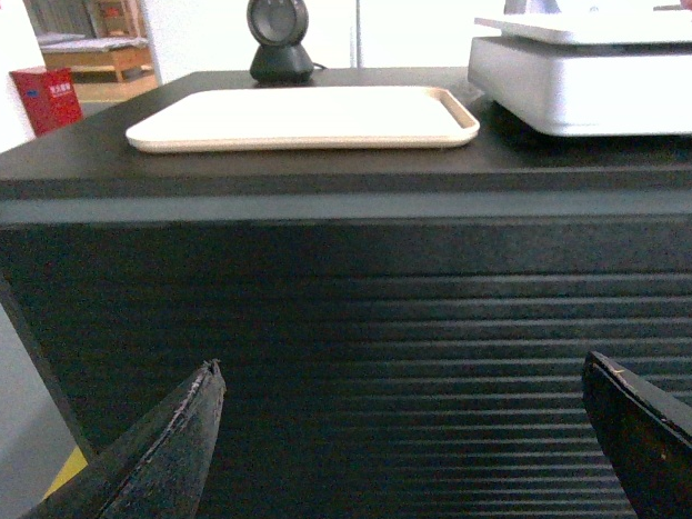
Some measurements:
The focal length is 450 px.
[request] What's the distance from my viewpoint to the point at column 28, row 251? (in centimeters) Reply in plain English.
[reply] Relative to the camera, the point at column 28, row 251 sits at a depth of 36.5 centimeters.
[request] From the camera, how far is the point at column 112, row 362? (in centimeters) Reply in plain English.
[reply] The camera is separated from the point at column 112, row 362 by 40.8 centimeters.
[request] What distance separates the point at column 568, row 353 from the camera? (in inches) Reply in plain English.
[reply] The estimated depth of the point at column 568, row 353 from the camera is 15.1 inches.
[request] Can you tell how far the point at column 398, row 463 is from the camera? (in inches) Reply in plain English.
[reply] From the viewpoint of this photo, the point at column 398, row 463 is 17.8 inches away.
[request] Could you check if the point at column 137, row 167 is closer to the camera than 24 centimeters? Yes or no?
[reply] no
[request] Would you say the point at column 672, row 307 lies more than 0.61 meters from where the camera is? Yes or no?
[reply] no
